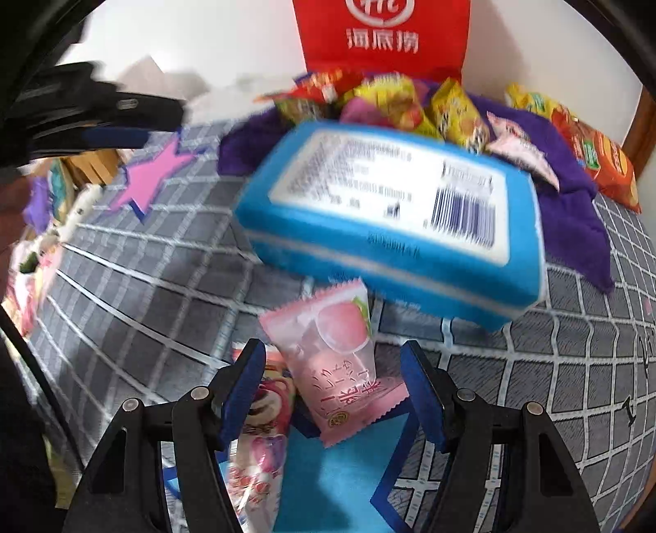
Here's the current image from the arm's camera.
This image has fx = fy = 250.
I'd like the distance from the camera to pixel (398, 468). Give it in cm.
approximately 9.8 centimetres
is pixel (445, 86) further away than 7 centimetres from cam
yes
which one is more distant pixel (420, 443) or pixel (170, 250)
pixel (170, 250)
From this vantage point, how far off is pixel (161, 228)? Give it in cm.
approximately 19.4 centimetres
the depth at pixel (470, 265)? Give it in cm.
approximately 9.0 centimetres
how far away is pixel (380, 251) from the camera in this shot
Give it in cm.
approximately 10.3 centimetres
